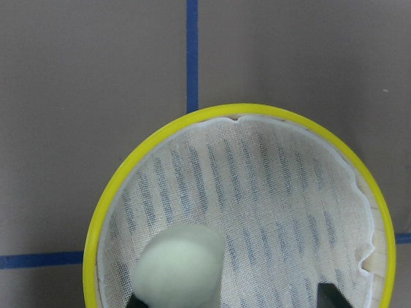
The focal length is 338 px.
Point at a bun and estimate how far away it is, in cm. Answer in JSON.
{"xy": [181, 280], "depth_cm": 16.2}
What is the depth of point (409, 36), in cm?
32.3
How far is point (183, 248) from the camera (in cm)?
17.0
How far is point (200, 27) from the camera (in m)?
0.282
